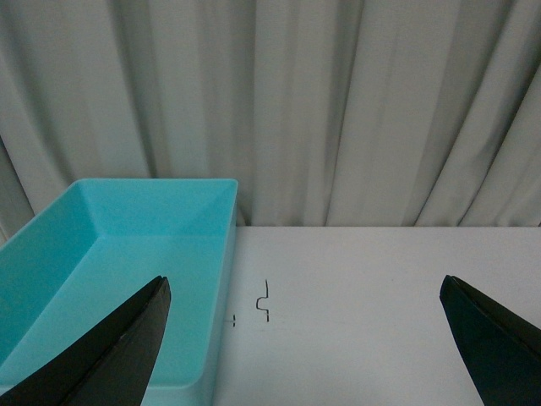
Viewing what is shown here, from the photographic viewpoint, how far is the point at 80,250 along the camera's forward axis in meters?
0.492

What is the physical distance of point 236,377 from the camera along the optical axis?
0.345 meters

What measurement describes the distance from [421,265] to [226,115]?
1.169ft

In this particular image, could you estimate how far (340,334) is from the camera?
0.393 metres

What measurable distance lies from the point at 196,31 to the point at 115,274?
1.098 feet

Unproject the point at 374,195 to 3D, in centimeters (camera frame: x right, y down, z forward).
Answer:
(16.5, -1.9, 53.7)

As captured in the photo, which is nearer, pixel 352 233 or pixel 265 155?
pixel 265 155

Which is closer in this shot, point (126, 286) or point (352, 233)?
point (126, 286)

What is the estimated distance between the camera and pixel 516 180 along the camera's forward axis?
518 mm

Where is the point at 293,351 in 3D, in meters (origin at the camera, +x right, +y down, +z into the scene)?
(0.026, 0.159, 0.373)

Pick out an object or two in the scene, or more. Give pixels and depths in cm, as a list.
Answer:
- turquoise box [110,271]: 47.3 cm

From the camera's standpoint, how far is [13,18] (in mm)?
398

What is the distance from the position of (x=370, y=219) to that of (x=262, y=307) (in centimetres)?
25.3

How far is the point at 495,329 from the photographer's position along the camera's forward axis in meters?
0.079

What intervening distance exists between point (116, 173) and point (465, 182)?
540 millimetres

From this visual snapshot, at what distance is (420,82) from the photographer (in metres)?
0.426

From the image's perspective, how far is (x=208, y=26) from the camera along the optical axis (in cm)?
39.4

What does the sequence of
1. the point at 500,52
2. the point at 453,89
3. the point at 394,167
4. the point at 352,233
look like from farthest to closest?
the point at 352,233
the point at 394,167
the point at 453,89
the point at 500,52
